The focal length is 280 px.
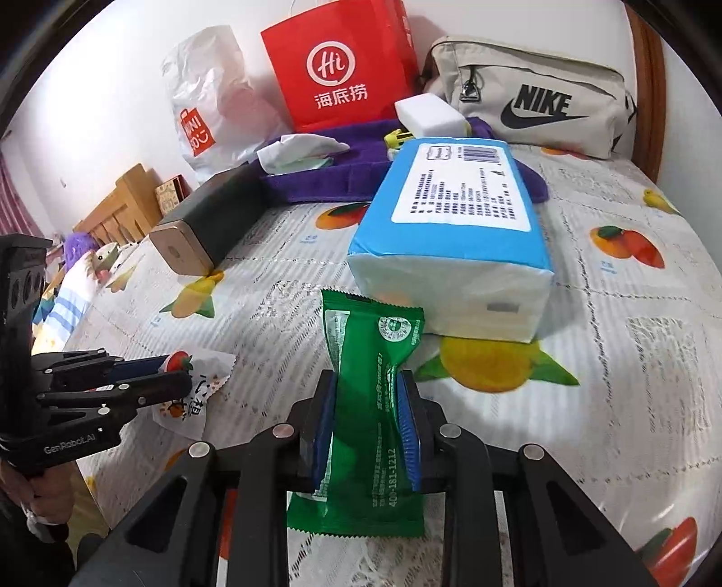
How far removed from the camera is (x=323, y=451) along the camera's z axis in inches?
3.06

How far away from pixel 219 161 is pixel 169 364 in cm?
45.9

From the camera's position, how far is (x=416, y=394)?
0.098 m

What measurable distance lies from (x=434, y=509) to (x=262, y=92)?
2.348 ft

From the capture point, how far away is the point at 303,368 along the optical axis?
148 millimetres

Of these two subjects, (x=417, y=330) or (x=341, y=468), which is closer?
(x=341, y=468)

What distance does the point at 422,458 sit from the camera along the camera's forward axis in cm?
6.8

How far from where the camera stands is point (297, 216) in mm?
269

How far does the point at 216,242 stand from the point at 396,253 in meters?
0.210

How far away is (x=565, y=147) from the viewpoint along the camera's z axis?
28.8 centimetres

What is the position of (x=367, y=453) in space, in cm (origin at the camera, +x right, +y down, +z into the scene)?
(0.0, 5.9, 10.2)

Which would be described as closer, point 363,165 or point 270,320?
point 270,320

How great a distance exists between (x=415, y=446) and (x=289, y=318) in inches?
4.95

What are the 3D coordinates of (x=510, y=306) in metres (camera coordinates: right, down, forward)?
(0.063, 0.000, 0.110)

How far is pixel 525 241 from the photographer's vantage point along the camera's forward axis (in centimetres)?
9.9

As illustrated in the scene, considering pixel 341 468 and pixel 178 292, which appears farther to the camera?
pixel 178 292

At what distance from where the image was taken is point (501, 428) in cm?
10.4

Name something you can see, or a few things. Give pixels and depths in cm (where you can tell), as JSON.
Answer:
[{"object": "green packet", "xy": [374, 342], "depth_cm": 12.8}, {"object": "beige bag", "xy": [533, 94]}, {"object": "blue tissue pack", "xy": [456, 211], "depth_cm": 11.7}]
